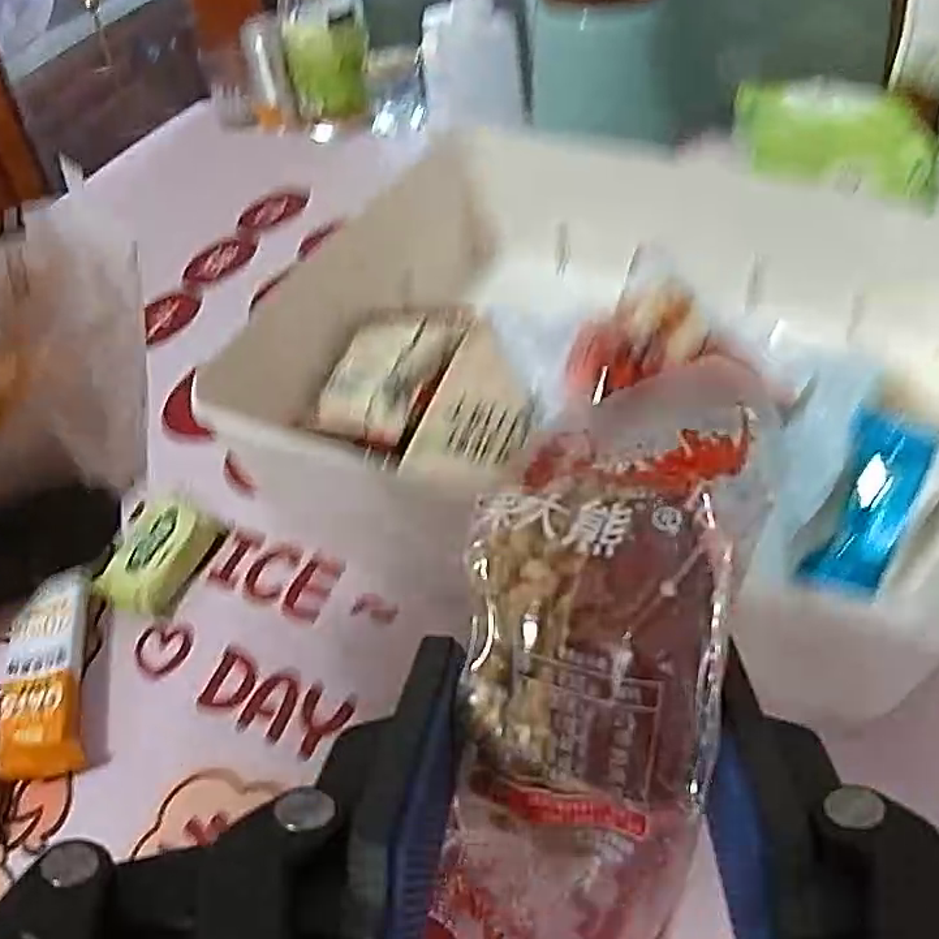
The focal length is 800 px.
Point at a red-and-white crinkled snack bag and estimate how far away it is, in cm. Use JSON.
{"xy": [611, 555], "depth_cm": 10.3}
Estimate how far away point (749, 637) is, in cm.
25.2
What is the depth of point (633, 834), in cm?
9.9
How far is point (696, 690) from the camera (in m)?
0.098
